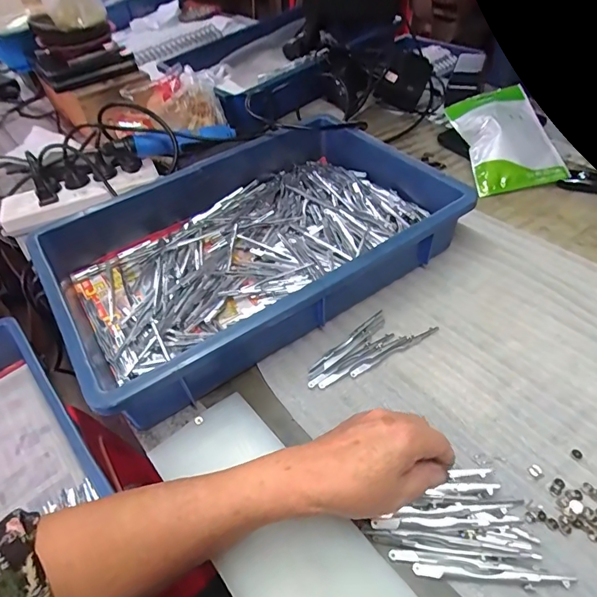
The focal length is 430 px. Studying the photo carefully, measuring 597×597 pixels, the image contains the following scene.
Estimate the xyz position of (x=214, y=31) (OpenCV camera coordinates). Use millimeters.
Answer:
(-249, -794, 1292)

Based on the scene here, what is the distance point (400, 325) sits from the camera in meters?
0.455

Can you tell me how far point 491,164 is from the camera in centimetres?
59.9

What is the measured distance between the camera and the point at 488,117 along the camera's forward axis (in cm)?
62.7

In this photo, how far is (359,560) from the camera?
308mm

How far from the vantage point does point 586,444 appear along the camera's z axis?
358 mm

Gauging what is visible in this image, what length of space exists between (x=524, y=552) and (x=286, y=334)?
25.5cm

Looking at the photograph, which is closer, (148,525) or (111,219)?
(148,525)

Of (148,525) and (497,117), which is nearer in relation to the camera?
(148,525)

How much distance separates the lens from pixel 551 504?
0.326m

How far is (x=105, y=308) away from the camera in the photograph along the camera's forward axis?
51.8 cm

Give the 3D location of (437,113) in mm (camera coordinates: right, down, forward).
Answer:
(246, -327, 767)

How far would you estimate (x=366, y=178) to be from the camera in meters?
0.610

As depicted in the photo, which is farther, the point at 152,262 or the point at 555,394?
the point at 152,262

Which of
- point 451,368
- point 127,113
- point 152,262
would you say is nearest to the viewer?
point 451,368

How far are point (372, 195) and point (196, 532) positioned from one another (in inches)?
17.27

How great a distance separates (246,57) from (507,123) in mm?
616

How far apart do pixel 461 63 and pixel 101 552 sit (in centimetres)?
87.9

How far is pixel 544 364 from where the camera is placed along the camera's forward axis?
16.23 inches

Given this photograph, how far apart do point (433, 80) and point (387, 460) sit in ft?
2.611

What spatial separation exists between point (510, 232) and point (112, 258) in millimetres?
514

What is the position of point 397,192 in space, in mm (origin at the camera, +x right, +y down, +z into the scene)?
(130, -139, 571)

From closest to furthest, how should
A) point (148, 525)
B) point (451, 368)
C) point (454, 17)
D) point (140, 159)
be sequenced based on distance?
point (148, 525) < point (451, 368) < point (140, 159) < point (454, 17)
